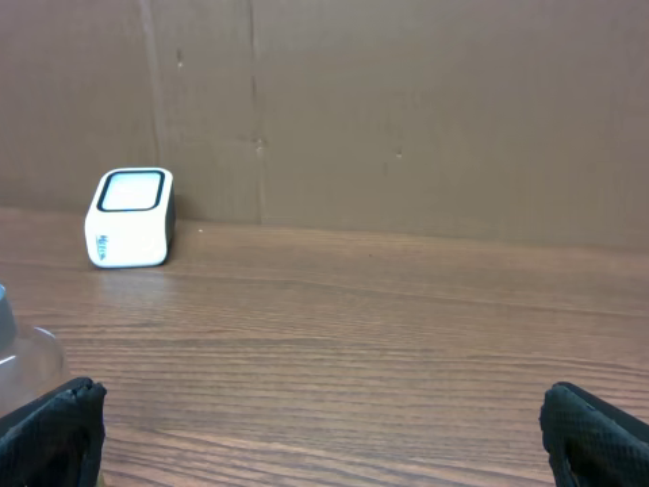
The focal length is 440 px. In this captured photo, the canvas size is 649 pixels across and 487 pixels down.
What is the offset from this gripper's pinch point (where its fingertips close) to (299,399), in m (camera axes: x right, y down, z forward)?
(-0.021, 0.087, 0.246)

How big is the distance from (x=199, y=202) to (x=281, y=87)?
21.1 cm

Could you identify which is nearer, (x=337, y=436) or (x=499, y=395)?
(x=337, y=436)

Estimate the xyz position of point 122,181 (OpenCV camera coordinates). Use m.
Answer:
(-0.254, -0.077, 0.556)

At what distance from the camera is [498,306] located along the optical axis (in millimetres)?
462

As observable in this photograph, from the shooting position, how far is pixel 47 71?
1.974ft

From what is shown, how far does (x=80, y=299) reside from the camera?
1.516 ft

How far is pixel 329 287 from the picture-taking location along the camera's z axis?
49.4 cm

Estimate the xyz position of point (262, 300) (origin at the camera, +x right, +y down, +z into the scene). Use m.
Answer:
(-0.065, 0.061, 0.466)

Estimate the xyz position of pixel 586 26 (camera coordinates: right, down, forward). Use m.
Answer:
(0.300, -0.249, 0.492)

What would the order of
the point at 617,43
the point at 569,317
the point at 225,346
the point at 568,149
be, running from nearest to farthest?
the point at 225,346
the point at 569,317
the point at 617,43
the point at 568,149

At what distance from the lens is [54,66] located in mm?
597

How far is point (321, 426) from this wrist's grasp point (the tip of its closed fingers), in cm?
24.2

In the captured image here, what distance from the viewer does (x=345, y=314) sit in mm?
445

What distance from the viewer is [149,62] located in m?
0.577

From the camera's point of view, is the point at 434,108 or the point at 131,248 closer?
the point at 131,248

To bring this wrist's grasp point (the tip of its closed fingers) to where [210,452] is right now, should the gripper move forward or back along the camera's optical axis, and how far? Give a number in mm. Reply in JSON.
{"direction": "forward", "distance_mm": 202}

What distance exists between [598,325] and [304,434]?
0.320 metres

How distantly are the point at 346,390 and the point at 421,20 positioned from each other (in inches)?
16.71

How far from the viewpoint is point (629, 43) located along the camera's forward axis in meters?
0.493

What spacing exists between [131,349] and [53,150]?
0.418 meters

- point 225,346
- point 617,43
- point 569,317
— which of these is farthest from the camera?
point 617,43

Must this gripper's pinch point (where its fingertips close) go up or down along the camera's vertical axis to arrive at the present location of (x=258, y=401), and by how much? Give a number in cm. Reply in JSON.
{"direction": "down", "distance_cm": 8.7}

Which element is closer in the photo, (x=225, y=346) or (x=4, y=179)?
(x=225, y=346)

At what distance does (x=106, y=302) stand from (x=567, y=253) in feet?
1.870

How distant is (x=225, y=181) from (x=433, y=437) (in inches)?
17.84

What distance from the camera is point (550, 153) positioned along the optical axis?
55.6cm
